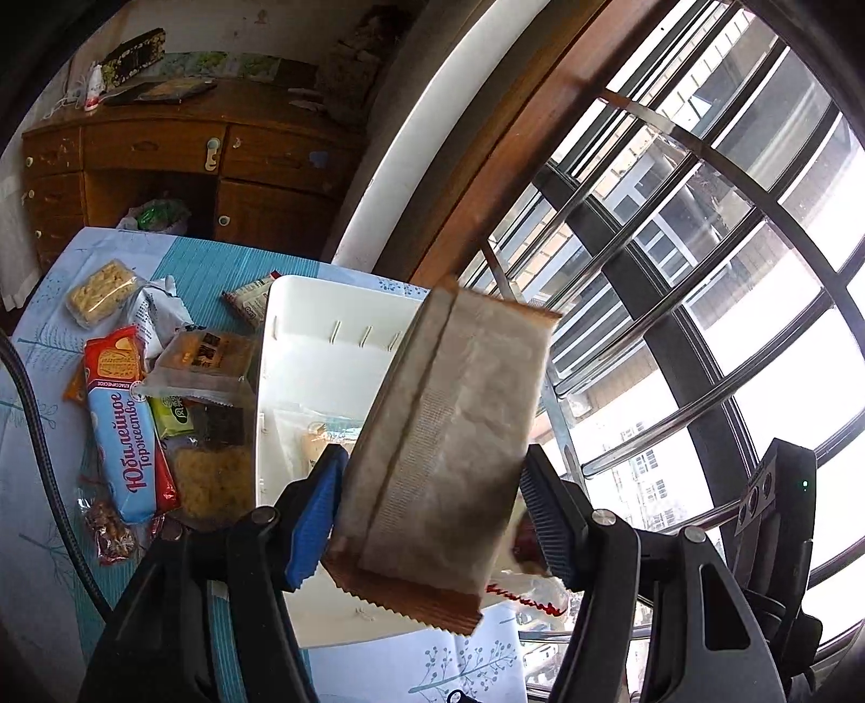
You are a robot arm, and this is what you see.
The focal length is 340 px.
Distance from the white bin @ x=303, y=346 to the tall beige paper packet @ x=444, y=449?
31.0 cm

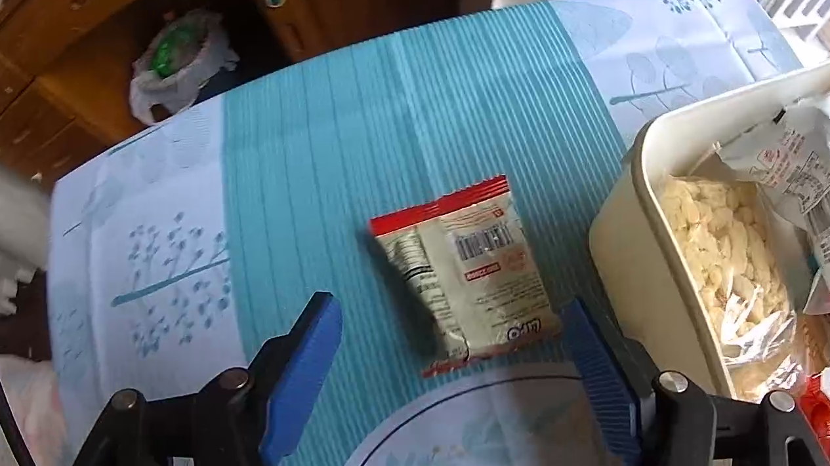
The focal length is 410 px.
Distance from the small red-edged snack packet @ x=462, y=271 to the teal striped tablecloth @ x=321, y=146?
10.8 cm

